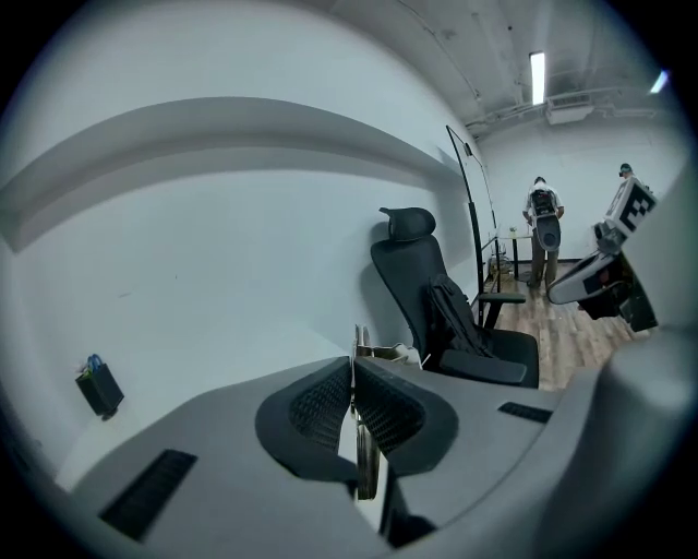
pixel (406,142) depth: 755 millimetres
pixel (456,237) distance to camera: 1560 millimetres
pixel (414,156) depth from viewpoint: 926 millimetres
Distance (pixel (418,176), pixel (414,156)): 213 millimetres
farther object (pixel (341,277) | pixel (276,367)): Pixel (341,277)
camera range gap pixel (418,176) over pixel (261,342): 596 millimetres
